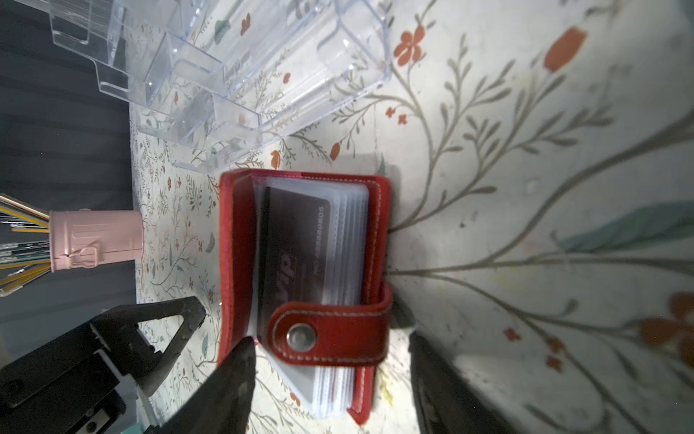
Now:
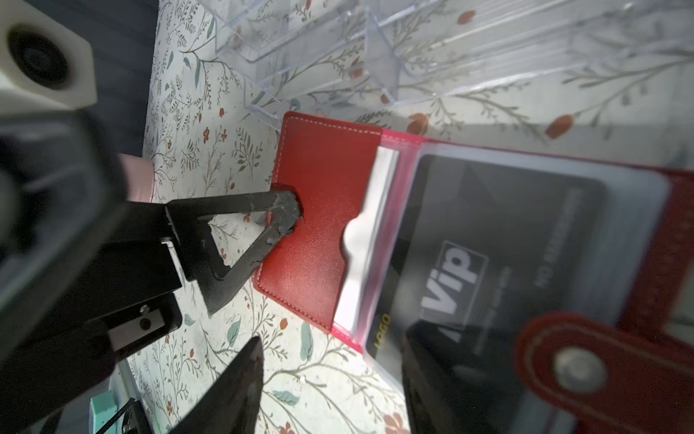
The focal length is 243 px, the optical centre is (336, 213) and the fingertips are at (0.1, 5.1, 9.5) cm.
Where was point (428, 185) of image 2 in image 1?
[270, 211]
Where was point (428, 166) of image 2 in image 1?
[269, 196]
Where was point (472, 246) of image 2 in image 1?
[290, 251]
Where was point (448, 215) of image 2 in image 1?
[279, 230]
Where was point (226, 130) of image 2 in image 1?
[180, 178]
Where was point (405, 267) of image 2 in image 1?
[266, 274]
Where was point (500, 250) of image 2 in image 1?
[300, 251]
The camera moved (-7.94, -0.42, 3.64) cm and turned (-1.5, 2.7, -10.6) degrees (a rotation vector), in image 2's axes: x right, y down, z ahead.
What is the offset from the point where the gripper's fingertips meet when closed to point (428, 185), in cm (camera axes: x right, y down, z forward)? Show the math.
Match in image 1: (270, 211)
Lens distortion: small
Corrected for the turn = (270, 211) rotated by (1.5, -2.7, 10.6) degrees = (260, 191)
Shift in x = 260 - 428 = -168 px
Pixels from centre = 260 - 336 = -76 px
Depth = (focal length * move right - pixels from centre * move ahead) / shift = (243 * (-7.94) - (-76) * 3.64) / (-168) = (-1929.42 - (-276.64)) / (-168) = -1652.78 / (-168) = 9.8 cm
Right of the camera = (x - centre x) * depth / focal length = (428 - 336) * 9.8 / 243 = 3.7 cm
Down from the camera = (y - centre y) * depth / focal length = (185 - 213) * 9.8 / 243 = -1.1 cm
Offset = (right, down, depth) - fingertips = (3.7, -1.1, 9.8) - (0.1, 5.1, 9.5) = (3.6, -6.2, 0.3) cm
Between the fingers? no
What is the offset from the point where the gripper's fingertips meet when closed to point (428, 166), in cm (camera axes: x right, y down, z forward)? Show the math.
Match in image 1: (269, 196)
Lens distortion: small
Corrected for the turn = (269, 196) rotated by (1.5, -2.7, 10.6) degrees = (261, 176)
Shift in x = 261 - 428 = -167 px
Pixels from centre = 261 - 336 = -75 px
Depth = (focal length * move right - pixels from centre * move ahead) / shift = (243 * (-7.94) - (-75) * 3.64) / (-167) = (-1929.42 - (-273)) / (-167) = -1656.42 / (-167) = 9.9 cm
Right of the camera = (x - centre x) * depth / focal length = (428 - 336) * 9.9 / 243 = 3.7 cm
Down from the camera = (y - centre y) * depth / focal length = (166 - 213) * 9.9 / 243 = -1.9 cm
Offset = (right, down, depth) - fingertips = (3.7, -1.9, 9.9) - (0.1, 5.1, 9.5) = (3.6, -7.0, 0.4) cm
Between the fingers? no
